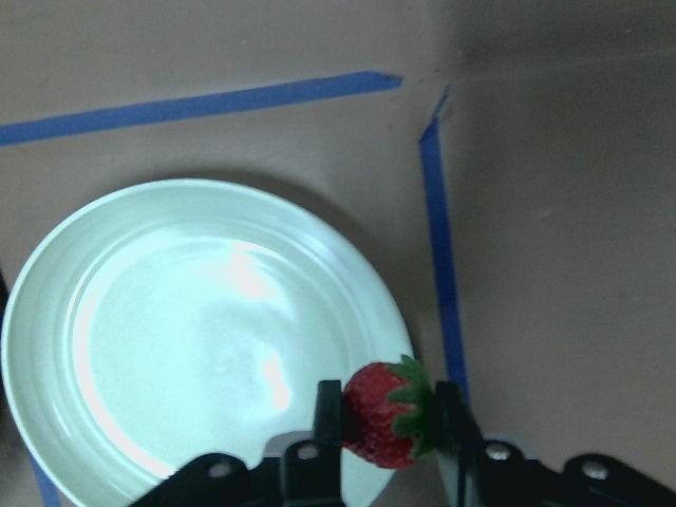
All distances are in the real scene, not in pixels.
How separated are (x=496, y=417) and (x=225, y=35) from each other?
0.775 ft

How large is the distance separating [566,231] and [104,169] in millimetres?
229

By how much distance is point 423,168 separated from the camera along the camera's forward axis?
0.237 meters

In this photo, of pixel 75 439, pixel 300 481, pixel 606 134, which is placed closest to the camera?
pixel 300 481

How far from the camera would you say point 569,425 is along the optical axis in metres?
0.265

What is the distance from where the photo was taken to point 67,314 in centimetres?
24.7

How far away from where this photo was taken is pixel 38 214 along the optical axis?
0.817 feet

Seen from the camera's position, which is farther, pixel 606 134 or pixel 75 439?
pixel 75 439

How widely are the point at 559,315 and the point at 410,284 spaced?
78mm

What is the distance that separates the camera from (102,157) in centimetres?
24.1

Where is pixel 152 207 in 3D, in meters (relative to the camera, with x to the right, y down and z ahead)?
(-0.090, -0.021, 0.229)

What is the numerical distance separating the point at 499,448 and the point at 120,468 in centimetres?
23.3

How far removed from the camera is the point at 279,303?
24.9 cm

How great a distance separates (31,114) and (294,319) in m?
0.161

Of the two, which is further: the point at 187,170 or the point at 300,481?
the point at 187,170

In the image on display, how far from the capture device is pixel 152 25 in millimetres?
226

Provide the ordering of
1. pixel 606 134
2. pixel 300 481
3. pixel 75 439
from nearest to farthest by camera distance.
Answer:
pixel 300 481, pixel 606 134, pixel 75 439

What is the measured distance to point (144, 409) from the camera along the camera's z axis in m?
0.263

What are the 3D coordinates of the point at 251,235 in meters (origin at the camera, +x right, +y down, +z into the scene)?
(-0.046, -0.009, 0.237)

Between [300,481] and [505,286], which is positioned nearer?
[300,481]

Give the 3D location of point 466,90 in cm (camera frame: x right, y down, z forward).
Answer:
(5.5, -7.6, 22.9)

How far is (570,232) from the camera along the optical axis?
0.794 ft

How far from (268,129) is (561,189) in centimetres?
14.3
